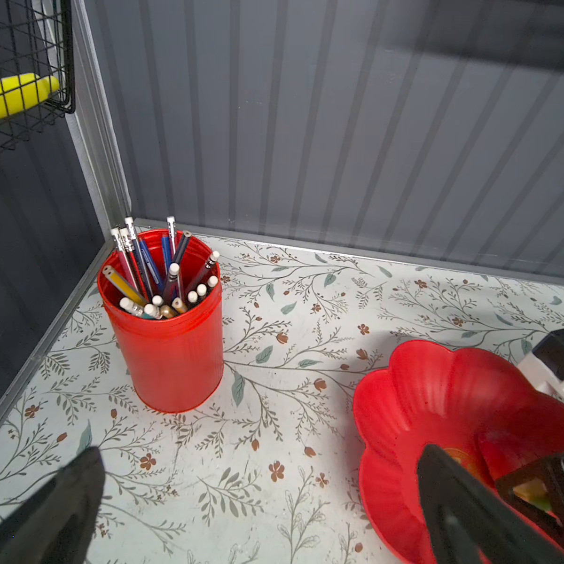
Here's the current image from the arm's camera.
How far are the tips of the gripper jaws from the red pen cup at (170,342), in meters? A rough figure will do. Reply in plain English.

The red pen cup at (170,342) is located 0.17 m from the end effector's fingertips.

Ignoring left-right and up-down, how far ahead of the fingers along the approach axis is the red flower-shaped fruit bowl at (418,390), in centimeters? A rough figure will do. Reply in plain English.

Counting only the direction the gripper points, the red flower-shaped fruit bowl at (418,390) is ahead of the jaw tips by 21 cm.

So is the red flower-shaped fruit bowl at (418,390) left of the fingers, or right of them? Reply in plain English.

Compared with the jaws, the red flower-shaped fruit bowl at (418,390) is off to the right.

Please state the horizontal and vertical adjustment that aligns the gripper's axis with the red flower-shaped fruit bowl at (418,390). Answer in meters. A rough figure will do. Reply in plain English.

The alignment correction needed for the red flower-shaped fruit bowl at (418,390) in the end effector's frame is 0.19 m to the right and 0.18 m down.

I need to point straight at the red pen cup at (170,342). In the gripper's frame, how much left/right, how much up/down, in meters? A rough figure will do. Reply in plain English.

Aligning the claw with the red pen cup at (170,342) in the tool frame takes 0.07 m to the left and 0.07 m down.

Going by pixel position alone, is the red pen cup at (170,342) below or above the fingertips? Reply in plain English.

The red pen cup at (170,342) appears above the fingertips in the picture.

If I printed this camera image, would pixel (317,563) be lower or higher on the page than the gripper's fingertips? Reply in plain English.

Pixel (317,563) is lower in the camera image.

